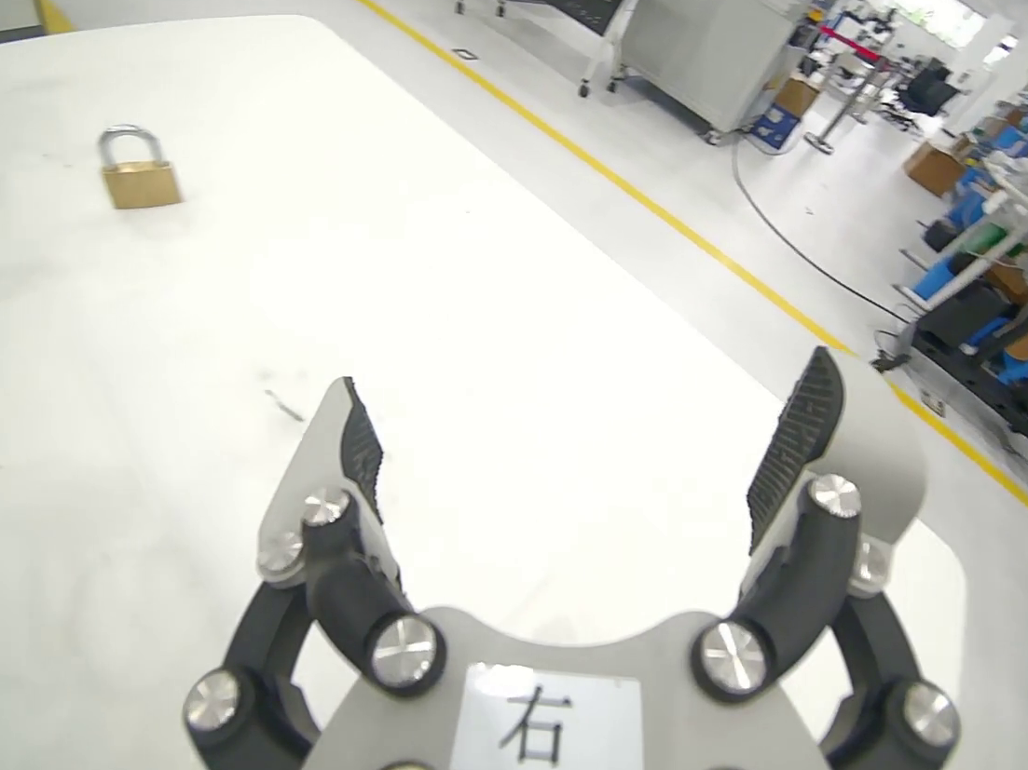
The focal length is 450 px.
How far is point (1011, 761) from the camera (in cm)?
105.1
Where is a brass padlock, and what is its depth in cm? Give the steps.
Pixel: (135, 183)
Endpoints: (102, 177), (163, 159)
Size in the image = sqrt((163 - 102)**2 + (177 - 159)**2) = 64 px
Real size ~ 4.2 cm
Depth = focal length * real size / size in the image = 450 * 4.2 / 64 = 29.5 cm
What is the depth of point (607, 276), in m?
0.454
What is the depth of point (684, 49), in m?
2.797
